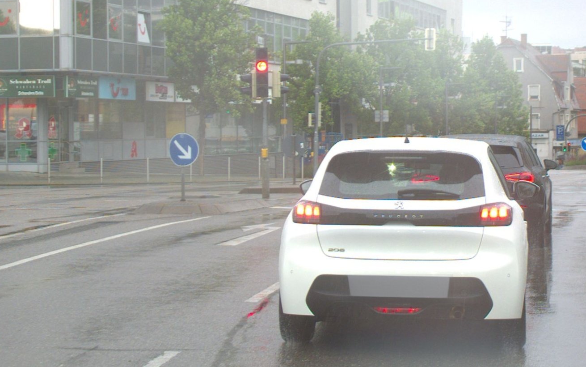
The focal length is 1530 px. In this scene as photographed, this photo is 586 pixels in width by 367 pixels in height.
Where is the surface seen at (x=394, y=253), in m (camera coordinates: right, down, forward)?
(0.66, 0.45, 9.92)

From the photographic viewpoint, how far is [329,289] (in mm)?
9963

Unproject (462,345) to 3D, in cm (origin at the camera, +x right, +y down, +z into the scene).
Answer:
(116, 110, 1046)

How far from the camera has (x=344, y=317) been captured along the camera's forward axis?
32.6 feet

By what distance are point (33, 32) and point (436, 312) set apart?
56.0 metres

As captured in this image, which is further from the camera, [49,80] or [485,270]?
[49,80]

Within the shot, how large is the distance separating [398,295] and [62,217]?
608 inches

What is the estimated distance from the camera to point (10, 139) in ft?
219

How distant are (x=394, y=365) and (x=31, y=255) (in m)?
8.10

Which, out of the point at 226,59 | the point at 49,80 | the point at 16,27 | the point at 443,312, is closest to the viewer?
the point at 443,312

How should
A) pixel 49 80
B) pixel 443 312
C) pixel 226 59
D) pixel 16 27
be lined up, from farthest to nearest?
pixel 16 27 > pixel 226 59 > pixel 49 80 > pixel 443 312

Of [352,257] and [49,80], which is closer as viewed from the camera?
[352,257]

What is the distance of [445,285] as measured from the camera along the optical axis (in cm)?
977

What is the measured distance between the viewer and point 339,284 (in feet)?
32.7

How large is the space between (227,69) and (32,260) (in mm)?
52096

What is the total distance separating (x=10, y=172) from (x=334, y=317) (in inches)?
1784

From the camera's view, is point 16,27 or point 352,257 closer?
point 352,257

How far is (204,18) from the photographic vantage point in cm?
6843

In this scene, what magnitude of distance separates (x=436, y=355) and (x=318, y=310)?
81 cm

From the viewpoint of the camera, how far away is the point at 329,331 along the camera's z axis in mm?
10059

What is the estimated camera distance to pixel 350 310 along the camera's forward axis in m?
9.87

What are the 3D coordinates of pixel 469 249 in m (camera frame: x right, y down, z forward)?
(1.14, 0.42, 9.89)

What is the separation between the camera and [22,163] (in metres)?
66.3
